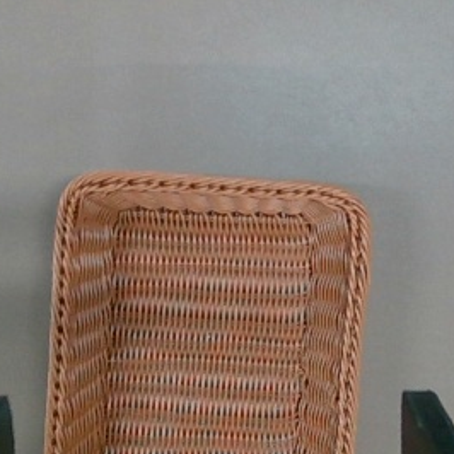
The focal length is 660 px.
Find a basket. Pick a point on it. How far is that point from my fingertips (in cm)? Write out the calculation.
Where the fingertips would meet: pixel (208, 405), depth ≈ 16.4 cm
Basket: pixel (212, 185), depth ≈ 52.4 cm
Forward = object depth − fingertip depth = 52.4 − 16.4 = 36.0 cm
Right of the fingertips ≈ -2.0 cm
Down from the fingertips ≈ -4.4 cm
Straight-line distance = √(forward² + right² + down²) = √(36.0² + (-2.0)² + (-4.4)²) = 36.3 cm
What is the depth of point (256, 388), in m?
0.576
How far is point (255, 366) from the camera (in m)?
0.575
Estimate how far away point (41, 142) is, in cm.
56.8
